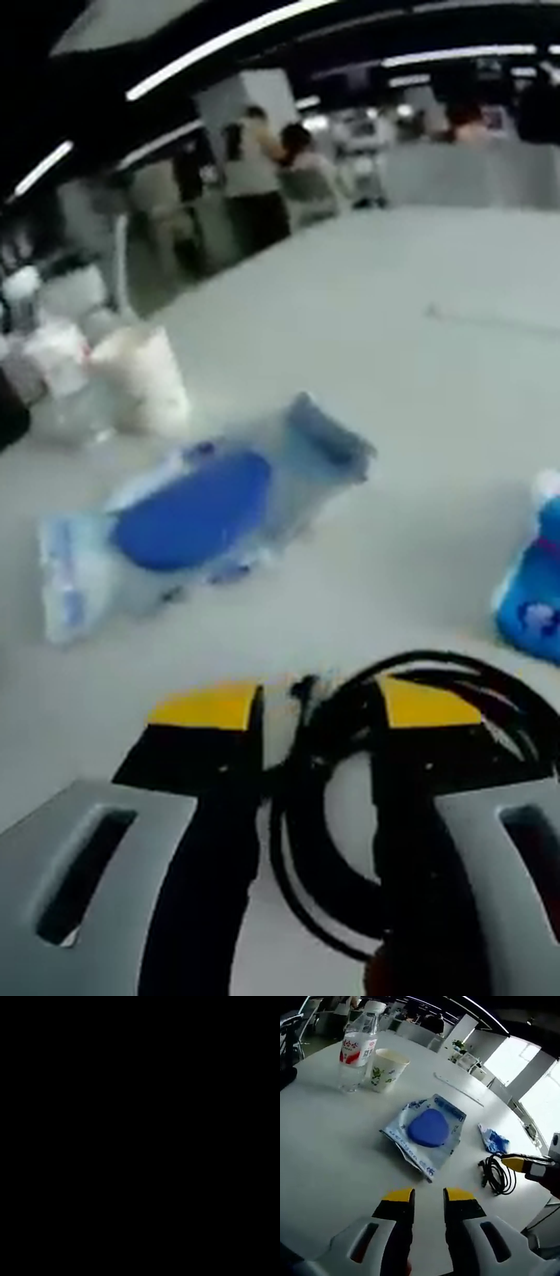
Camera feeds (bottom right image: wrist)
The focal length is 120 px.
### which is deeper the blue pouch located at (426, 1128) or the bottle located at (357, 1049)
The blue pouch lies farther out.

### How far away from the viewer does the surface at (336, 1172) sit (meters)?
Looks like 0.123 m.

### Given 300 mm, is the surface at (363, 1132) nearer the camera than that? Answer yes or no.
Yes.

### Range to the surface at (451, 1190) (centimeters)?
9.5 cm or so.

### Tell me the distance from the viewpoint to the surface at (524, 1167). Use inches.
Maybe 6.5 in.

